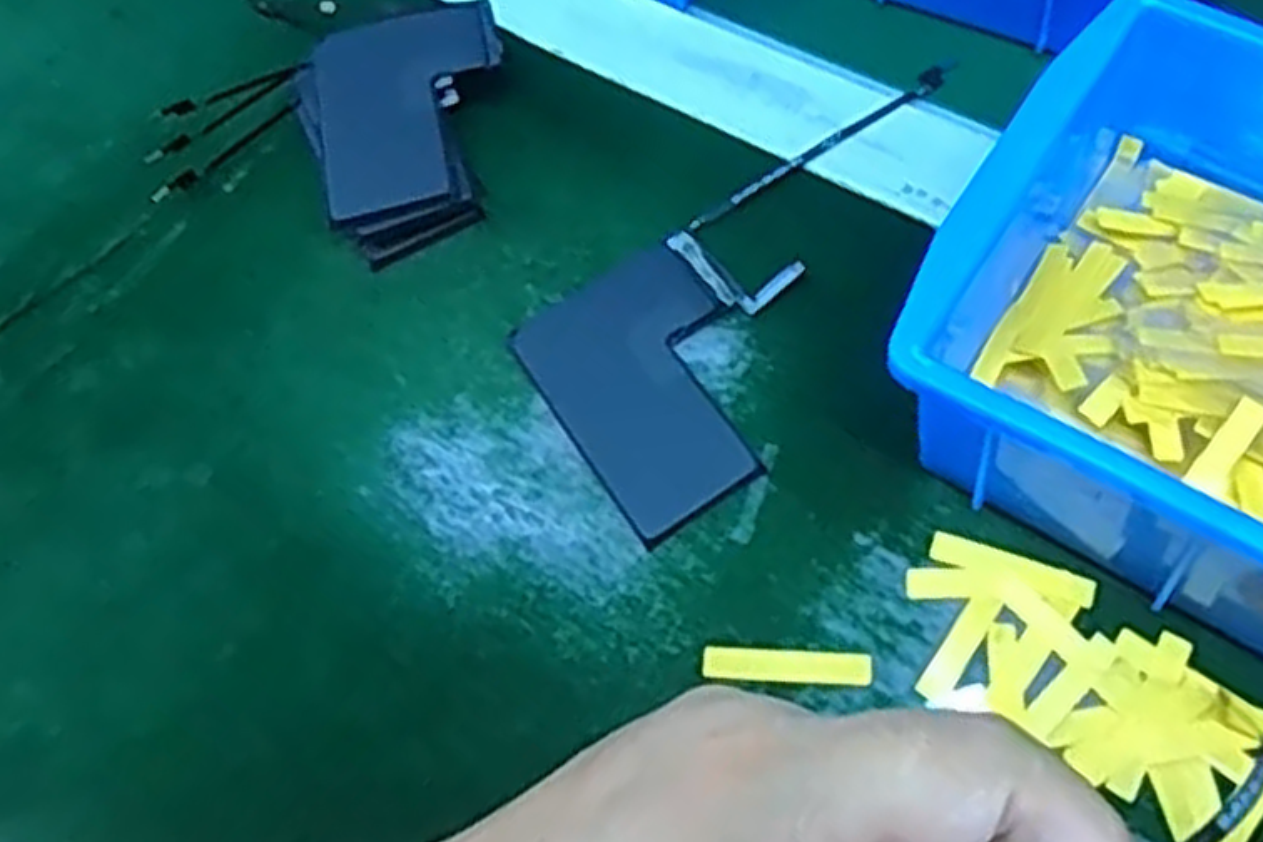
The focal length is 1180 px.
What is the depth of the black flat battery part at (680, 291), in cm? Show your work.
Edge pixels: (517, 359), (944, 73)
Actual size ≈ 14.9 cm
Apparent size = sqrt((944 - 517)^2 + (359 - 73)^2) = 514 px
Distance = focal length * actual size / apparent size = 1180 * 14.9 / 514 = 34.2 cm
